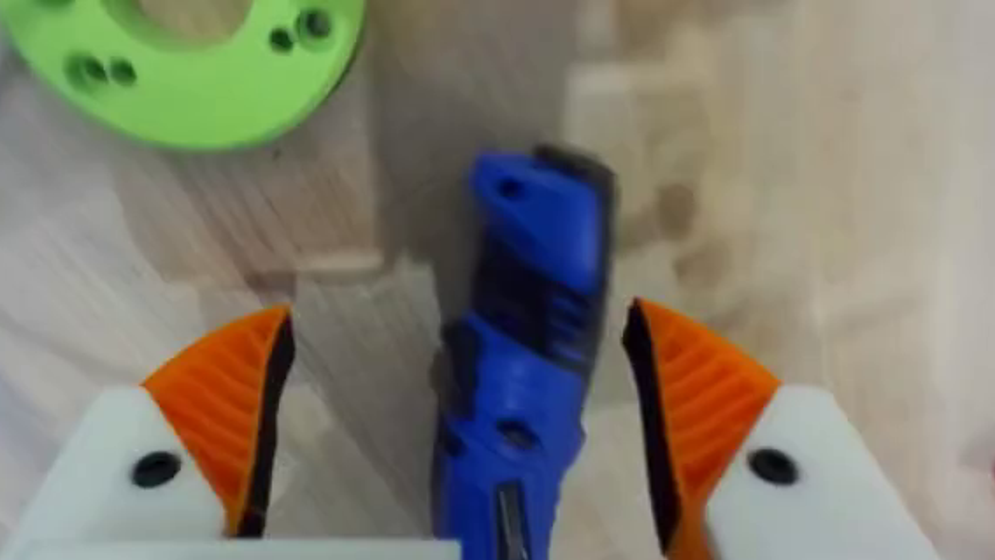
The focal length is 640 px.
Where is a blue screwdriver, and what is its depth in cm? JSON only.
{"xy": [520, 380], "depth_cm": 20.0}
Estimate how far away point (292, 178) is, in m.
0.200
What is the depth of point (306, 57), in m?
0.162
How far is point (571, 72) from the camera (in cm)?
19.1
